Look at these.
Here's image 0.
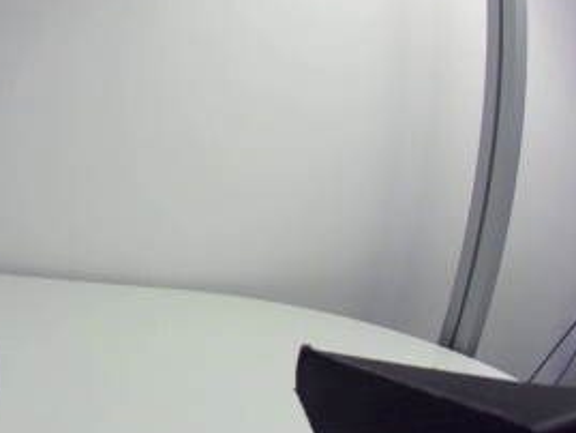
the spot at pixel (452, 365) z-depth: 0.644 m.
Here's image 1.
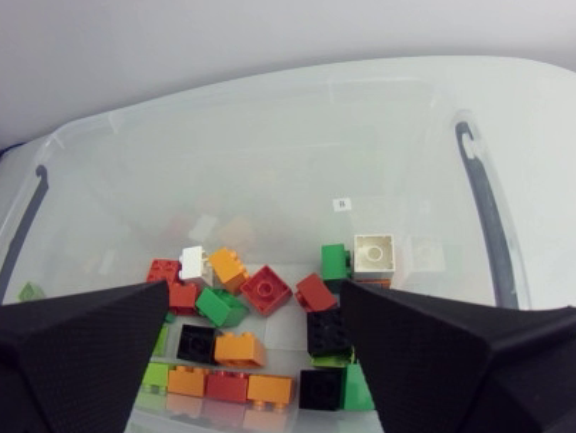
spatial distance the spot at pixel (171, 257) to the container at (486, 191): 0.288 m.
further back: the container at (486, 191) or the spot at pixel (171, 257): The spot at pixel (171, 257).
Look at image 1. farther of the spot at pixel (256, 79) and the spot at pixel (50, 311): The spot at pixel (256, 79).
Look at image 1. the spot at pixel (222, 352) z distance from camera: 0.230 m.
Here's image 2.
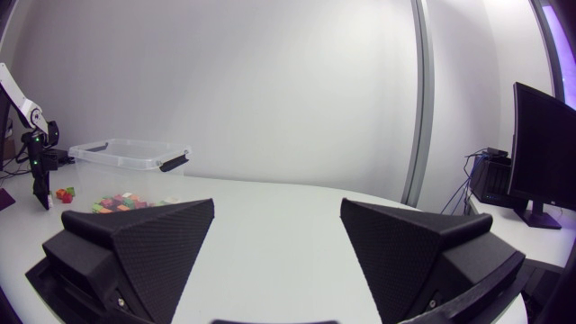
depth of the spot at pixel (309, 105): 0.785 m.
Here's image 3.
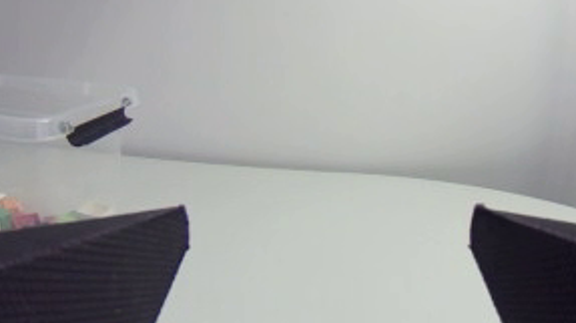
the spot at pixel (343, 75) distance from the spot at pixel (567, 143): 0.489 m.
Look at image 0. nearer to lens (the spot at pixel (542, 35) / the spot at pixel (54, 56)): The spot at pixel (54, 56).
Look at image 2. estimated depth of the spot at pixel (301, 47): 0.741 m.
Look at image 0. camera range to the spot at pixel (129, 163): 0.747 m.
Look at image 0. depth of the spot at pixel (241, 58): 0.777 m.
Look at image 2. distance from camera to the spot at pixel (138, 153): 0.450 m.
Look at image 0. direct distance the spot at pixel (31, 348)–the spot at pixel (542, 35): 1.193 m.
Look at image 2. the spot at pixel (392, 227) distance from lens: 0.061 m.
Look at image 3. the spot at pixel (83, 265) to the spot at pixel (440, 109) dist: 0.801 m.
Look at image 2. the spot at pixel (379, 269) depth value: 0.064 m.
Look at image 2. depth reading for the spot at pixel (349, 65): 0.767 m.
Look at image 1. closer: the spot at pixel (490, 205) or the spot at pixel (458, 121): The spot at pixel (490, 205).
